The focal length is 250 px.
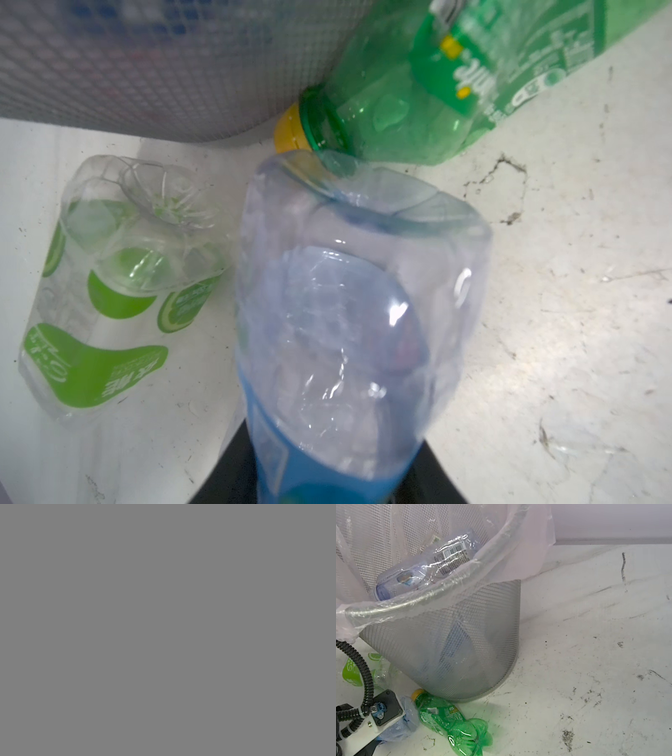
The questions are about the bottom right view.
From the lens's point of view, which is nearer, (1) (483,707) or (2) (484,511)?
(2) (484,511)

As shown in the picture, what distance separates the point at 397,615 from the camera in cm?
18.1

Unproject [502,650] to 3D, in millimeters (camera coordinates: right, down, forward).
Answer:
(-4, 27, 360)

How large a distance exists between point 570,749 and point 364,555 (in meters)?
0.396

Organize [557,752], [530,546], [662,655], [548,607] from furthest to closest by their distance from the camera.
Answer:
[548,607], [662,655], [557,752], [530,546]

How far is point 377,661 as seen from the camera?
41.3cm

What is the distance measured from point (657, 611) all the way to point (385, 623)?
17.67 inches

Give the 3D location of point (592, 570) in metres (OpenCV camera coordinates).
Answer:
(0.167, -0.110, 0.546)

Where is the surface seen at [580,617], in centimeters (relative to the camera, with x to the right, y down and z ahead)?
(13.1, -2.1, 49.3)

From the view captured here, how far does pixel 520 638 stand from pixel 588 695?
0.459ft

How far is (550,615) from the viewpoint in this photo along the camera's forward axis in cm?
50.1

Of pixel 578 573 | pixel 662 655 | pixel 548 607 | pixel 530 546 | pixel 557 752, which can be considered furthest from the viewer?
pixel 578 573

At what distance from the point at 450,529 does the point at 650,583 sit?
1.208 ft

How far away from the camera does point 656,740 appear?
382 mm

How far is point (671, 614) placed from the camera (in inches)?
18.89

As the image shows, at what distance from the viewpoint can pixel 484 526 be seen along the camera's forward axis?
357 millimetres

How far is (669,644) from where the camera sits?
0.452 m

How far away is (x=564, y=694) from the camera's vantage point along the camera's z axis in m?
0.422

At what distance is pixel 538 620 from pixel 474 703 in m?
0.189

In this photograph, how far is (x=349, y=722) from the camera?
0.263 metres

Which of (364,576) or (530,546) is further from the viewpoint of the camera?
(364,576)

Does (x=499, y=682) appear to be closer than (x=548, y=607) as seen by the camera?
Yes

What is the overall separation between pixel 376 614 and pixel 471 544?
0.223m
